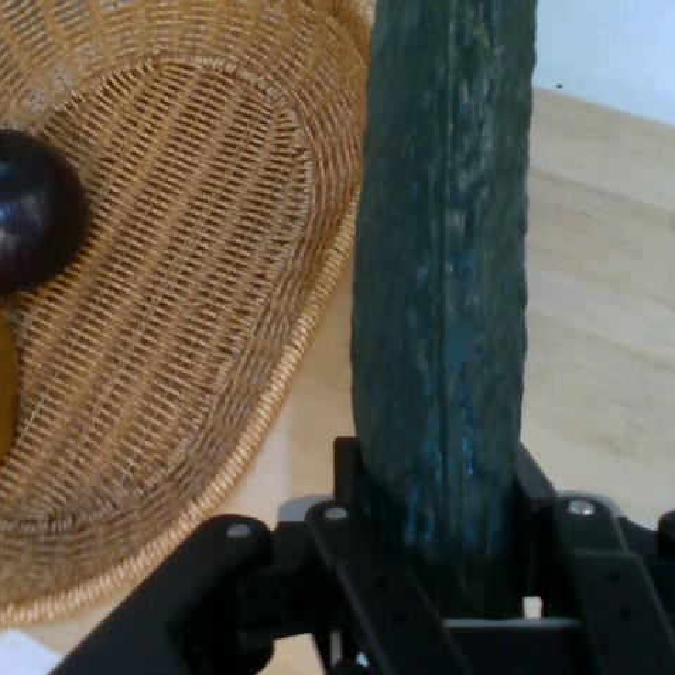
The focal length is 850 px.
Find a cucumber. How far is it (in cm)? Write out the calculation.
Pixel: (441, 288)
Edges: (355, 304), (525, 309)
Size in the image = √((525 − 355)² + (309 − 304)²) = 170 px
True size ≈ 3.0 cm
Depth = focal length × true size / size in the image = 850 × 3.0 / 170 = 15.0 cm
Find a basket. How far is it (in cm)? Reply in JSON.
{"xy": [205, 119], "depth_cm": 46.8}
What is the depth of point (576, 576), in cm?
11.1
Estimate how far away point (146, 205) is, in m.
0.46
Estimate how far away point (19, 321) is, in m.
0.45
